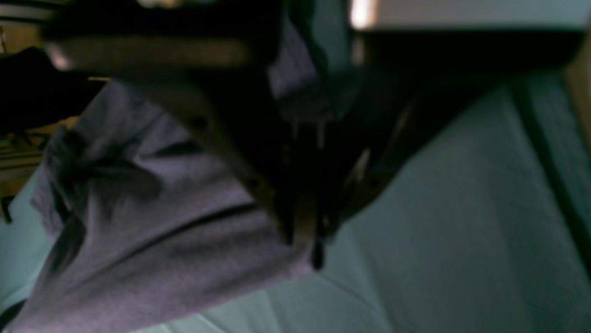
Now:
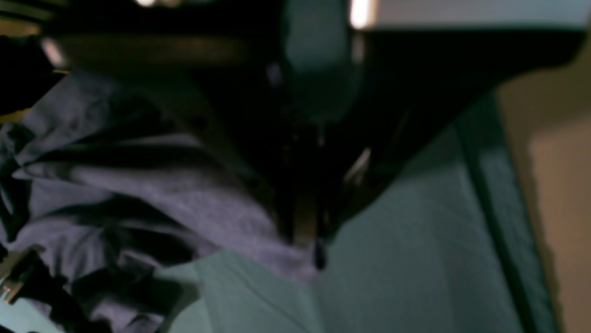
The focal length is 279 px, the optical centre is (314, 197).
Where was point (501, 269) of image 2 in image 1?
[567, 223]
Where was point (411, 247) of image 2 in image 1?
[465, 212]
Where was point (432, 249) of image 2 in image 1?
[490, 211]
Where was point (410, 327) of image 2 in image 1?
[468, 291]
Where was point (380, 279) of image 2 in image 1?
[432, 247]
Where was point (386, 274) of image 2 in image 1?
[439, 241]
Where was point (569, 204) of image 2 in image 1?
out of view
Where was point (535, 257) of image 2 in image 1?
out of view
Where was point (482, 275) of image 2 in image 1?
[546, 232]
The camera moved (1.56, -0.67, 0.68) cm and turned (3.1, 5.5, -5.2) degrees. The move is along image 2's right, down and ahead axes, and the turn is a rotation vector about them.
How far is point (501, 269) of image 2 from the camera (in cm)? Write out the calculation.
Match in image 1: (567, 223)
Lens distortion: too large to triangulate
Depth by eye ≈ 20.6 cm
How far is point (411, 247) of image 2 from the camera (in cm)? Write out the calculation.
Match in image 1: (465, 212)
Lens distortion: too large to triangulate
Depth by eye ≈ 23.0 cm
